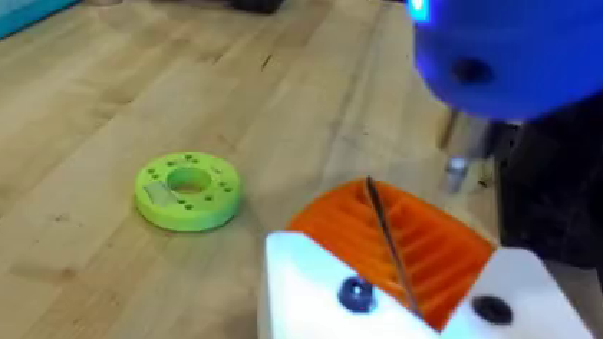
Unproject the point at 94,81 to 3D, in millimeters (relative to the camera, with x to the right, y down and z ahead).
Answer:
(-245, -104, 586)

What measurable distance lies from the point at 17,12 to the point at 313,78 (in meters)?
0.42

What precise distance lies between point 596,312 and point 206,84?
44.7 cm

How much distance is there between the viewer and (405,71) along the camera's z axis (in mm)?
694

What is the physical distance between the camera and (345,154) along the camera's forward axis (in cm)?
51.4

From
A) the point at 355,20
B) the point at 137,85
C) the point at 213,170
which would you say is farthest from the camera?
the point at 355,20

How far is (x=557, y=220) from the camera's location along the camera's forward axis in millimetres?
418

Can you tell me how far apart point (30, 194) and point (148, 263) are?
13.4 centimetres

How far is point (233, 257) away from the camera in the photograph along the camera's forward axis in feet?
1.25

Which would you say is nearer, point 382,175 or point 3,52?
point 382,175

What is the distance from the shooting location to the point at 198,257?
0.38 metres

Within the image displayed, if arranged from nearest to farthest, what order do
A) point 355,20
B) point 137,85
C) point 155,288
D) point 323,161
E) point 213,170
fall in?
point 155,288, point 213,170, point 323,161, point 137,85, point 355,20

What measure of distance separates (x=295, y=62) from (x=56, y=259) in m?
0.42

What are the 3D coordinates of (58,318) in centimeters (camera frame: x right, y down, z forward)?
(-15.8, 9.7, 31.8)

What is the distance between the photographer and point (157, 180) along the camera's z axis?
41.6 centimetres

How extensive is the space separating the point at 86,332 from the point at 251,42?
50.9 cm

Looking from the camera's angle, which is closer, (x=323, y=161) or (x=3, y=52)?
(x=323, y=161)

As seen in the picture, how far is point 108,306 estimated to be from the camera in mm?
331

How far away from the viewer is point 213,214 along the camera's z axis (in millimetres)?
395

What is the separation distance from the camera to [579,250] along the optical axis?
414 millimetres

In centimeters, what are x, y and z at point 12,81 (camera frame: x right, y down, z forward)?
(-33.8, -10.3, 56.9)

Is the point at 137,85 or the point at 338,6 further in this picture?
the point at 338,6

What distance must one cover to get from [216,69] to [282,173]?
231 millimetres
